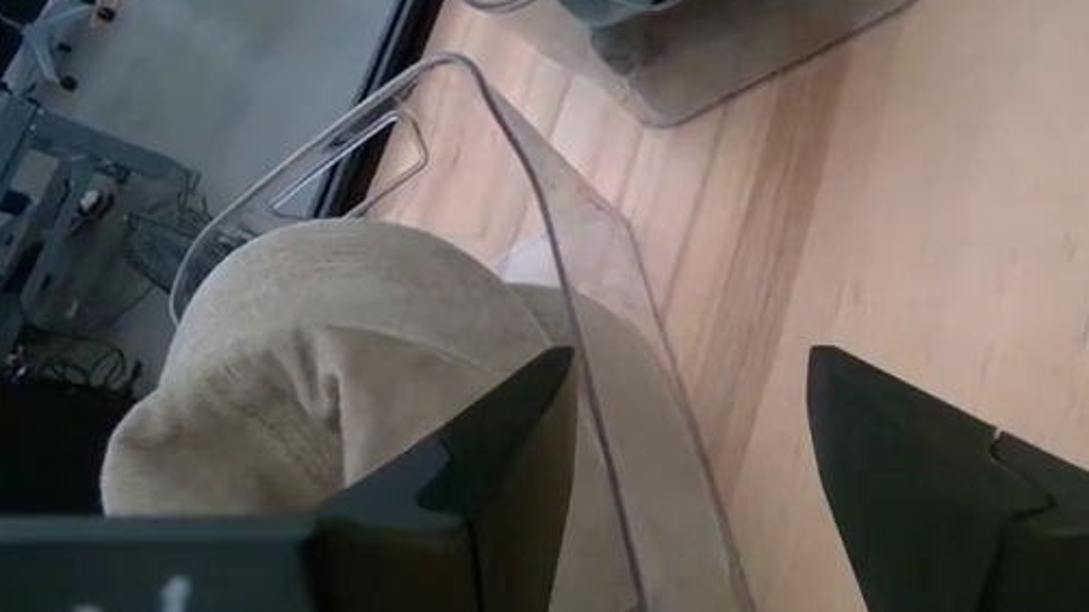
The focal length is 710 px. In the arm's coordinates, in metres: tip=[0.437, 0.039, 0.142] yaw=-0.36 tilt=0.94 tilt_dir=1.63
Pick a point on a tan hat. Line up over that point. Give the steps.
Tan hat: pixel (304, 374)
Spot straight below the gripper: (892, 506)
Gap right in the image ~ -0.112 m
Gap up in the image ~ 0.023 m
Image right, in the arm's axes = (cos(yaw), sin(yaw)) = (cos(-0.36), sin(-0.36)) = (0.936, -0.352)
Image up, in the arm's axes = (-sin(yaw), cos(yaw)) = (0.352, 0.936)
Move = gap right * image right + gap up * image up = -0.112 * (0.936, -0.352) + 0.023 * (0.352, 0.936) = (-0.097, 0.061) m
Target = tip + move = (0.437, 0.039) + (-0.097, 0.061) = (0.340, 0.100) m
Length of the move = sqrt((-0.097)**2 + 0.061**2) = 0.115 m
Lined up to begin with (within 0.02 m)? 0.115 >= 0.02, so no
